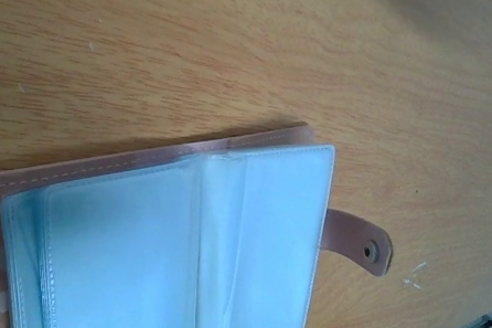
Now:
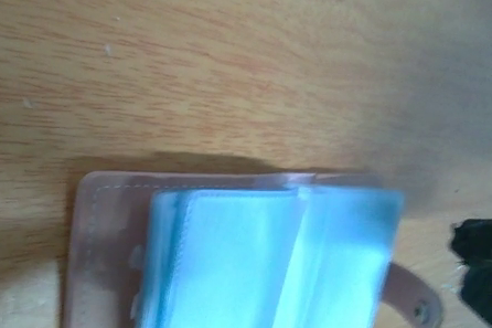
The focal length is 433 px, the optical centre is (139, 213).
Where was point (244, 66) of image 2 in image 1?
[211, 66]
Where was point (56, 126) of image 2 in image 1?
[46, 109]
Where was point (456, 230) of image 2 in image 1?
moved
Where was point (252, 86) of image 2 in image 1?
[218, 84]
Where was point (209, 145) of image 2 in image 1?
[179, 133]
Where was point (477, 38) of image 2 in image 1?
[430, 52]
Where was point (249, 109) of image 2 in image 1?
[216, 104]
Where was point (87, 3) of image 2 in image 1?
[74, 7]
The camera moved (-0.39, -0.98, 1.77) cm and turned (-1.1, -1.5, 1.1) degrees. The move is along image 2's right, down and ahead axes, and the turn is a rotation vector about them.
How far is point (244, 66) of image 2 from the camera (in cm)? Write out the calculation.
In image 1: (211, 66)
Lens distortion: small
Without the rotation = (211, 66) rotated by (1.1, 1.5, -1.1) degrees = (220, 54)
Disparity in x = 220 - 244 = -24 px
Pixels from centre = 220 - 139 = 81 px
Depth = (focal length × move right - pixels from centre × move ahead) / disparity = (433 × (-0.39) - 81 × 1.77) / (-24) = (-168.87 - 143.37) / (-24) = -312.24 / (-24) = 13.0 cm
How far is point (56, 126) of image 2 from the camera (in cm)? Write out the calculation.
In image 1: (46, 109)
Lens distortion: small
Without the rotation = (46, 109) rotated by (1.1, 1.5, -1.1) degrees = (55, 102)
Disparity in y = 102 - 126 = -24 px
Pixels from centre = 102 - 213 = -111 px
Depth = (focal length × move down - pixels from centre × move ahead) / disparity = (433 × (-0.98) - (-111) × 1.77) / (-24) = (-424.34 - (-196.47)) / (-24) = -227.87 / (-24) = 9.5 cm
